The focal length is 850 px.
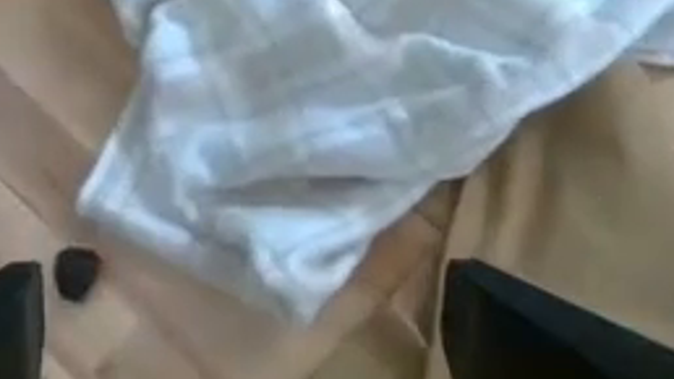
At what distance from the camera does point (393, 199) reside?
400 mm

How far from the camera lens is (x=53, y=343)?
0.41m

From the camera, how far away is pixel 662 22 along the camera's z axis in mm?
428

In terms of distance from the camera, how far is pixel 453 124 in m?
0.38

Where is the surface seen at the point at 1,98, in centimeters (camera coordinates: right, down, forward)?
(-18.5, -5.0, 44.0)

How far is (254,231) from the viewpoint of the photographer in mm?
384

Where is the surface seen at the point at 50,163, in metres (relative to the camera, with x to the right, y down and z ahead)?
(-0.151, -0.014, 0.430)

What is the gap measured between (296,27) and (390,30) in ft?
0.15

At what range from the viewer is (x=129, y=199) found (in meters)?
0.42

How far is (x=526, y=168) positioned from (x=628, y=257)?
0.191 feet

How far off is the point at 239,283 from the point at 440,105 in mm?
128

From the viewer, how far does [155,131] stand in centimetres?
42.1

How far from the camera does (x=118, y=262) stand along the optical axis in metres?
0.42

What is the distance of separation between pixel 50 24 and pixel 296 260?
20.1 cm

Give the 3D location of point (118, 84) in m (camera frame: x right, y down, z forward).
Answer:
(-0.117, -0.056, 0.440)

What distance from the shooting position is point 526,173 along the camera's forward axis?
1.374ft

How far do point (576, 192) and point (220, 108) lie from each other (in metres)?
0.17

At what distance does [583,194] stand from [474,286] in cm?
33.1
